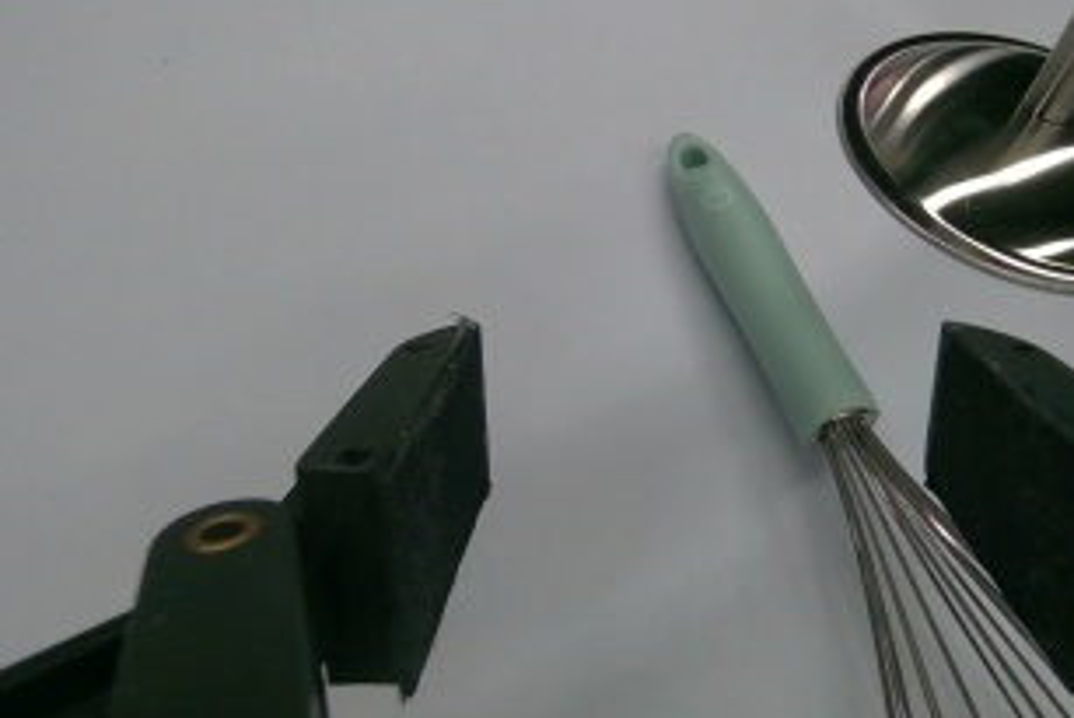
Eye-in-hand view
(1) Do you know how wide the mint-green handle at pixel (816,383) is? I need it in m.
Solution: 0.022 m.
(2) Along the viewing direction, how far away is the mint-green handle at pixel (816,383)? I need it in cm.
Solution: 19.7 cm.
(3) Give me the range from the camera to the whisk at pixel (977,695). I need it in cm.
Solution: 18.0 cm.
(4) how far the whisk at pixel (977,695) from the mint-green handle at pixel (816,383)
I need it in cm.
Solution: 8.3 cm.
